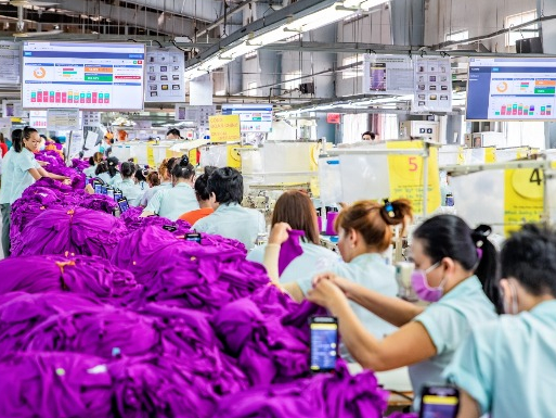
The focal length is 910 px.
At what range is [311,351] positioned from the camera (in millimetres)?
2491

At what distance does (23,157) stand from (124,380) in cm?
790

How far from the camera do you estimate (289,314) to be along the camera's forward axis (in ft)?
8.90

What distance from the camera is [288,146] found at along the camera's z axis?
836cm

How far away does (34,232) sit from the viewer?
5.46 m

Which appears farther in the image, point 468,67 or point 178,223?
point 468,67

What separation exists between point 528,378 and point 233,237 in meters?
4.13

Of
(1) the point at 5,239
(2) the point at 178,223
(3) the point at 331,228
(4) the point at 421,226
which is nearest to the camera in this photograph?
(4) the point at 421,226

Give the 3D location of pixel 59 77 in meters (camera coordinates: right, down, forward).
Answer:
(-2.63, -1.57, 10.94)

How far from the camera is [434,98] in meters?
13.2

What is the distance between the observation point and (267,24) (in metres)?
9.16

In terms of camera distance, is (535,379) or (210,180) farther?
(210,180)

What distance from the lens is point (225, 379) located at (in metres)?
2.40

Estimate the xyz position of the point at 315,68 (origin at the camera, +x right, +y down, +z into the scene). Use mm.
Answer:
(1159, -4272, 27670)

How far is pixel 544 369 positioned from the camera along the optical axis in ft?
6.63

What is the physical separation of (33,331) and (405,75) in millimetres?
10899

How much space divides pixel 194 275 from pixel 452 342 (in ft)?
2.95

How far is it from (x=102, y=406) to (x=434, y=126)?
20.4 metres

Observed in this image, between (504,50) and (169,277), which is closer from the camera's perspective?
(169,277)

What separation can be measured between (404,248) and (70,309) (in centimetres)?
539

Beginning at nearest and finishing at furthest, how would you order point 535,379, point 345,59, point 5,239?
point 535,379 → point 5,239 → point 345,59

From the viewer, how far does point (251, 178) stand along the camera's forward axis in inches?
349

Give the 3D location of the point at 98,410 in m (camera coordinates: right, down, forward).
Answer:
(-0.43, 0.49, 2.21)
